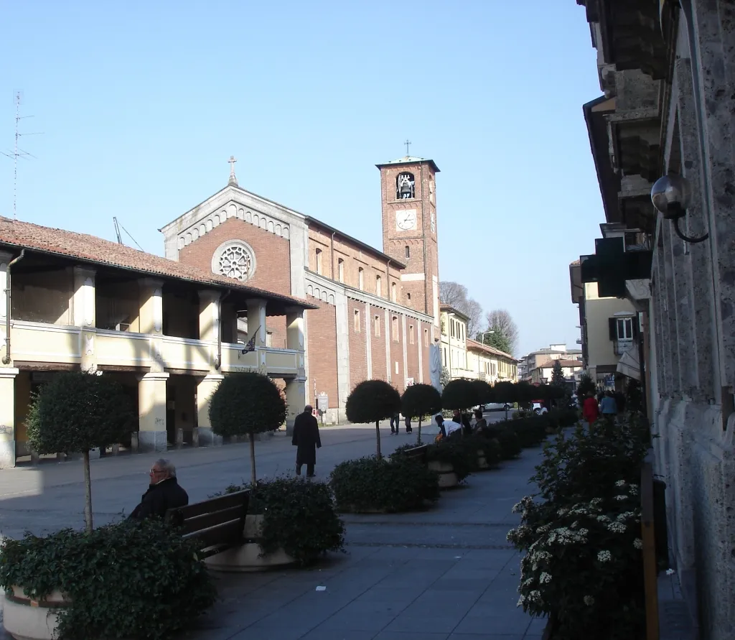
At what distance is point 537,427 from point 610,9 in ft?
76.3

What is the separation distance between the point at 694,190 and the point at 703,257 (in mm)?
455

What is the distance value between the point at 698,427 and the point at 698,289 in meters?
1.02

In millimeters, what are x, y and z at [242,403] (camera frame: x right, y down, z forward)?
(-1675, 1113, 11422)

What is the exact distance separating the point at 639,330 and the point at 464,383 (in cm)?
697

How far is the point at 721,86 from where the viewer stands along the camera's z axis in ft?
13.3

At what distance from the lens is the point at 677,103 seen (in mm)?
5883

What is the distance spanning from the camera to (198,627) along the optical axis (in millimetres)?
6609

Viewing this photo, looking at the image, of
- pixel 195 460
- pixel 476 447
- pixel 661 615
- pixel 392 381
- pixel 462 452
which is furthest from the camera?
pixel 392 381

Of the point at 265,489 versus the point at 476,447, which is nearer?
the point at 265,489

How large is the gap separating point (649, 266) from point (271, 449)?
21.8m

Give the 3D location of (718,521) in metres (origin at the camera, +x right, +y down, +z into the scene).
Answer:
(1.67, 0.96, 4.05)

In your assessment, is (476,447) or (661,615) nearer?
(661,615)

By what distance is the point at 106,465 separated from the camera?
1008 inches

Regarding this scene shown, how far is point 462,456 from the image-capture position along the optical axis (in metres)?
15.9

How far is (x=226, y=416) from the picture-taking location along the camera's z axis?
37.4 feet

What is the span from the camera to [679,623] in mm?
5777

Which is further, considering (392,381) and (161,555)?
(392,381)

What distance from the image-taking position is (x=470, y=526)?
11.3m

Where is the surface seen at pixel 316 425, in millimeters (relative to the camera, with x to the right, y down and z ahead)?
(-1128, 2320, 18781)

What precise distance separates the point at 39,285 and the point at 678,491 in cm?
2623

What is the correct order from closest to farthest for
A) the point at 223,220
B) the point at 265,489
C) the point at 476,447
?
the point at 265,489 < the point at 476,447 < the point at 223,220

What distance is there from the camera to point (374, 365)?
200 ft
